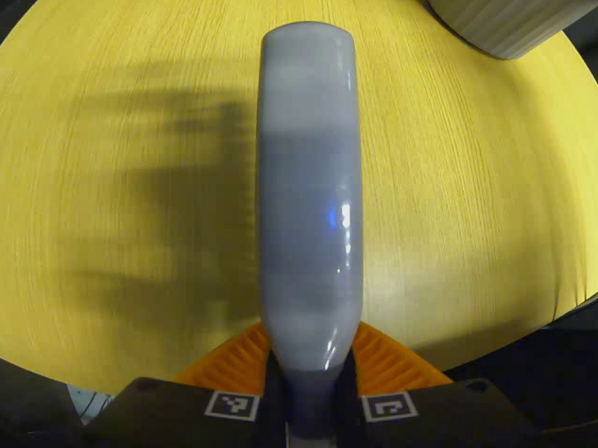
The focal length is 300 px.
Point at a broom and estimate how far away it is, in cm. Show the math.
Position in the image: (310, 186)
Edge pixels: (260, 269), (362, 268)
Span in pixels = √((362 − 260)² + (269 − 268)²) = 102 px
Physical span ≈ 3.3 cm
Depth = focal length × physical span / span in pixels = 300 × 3.3 / 102 = 9.7 cm
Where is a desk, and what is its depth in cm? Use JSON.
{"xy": [88, 120], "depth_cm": 15.4}
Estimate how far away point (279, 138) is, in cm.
9.6
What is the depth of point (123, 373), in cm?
12.3
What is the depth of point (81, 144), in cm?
15.0
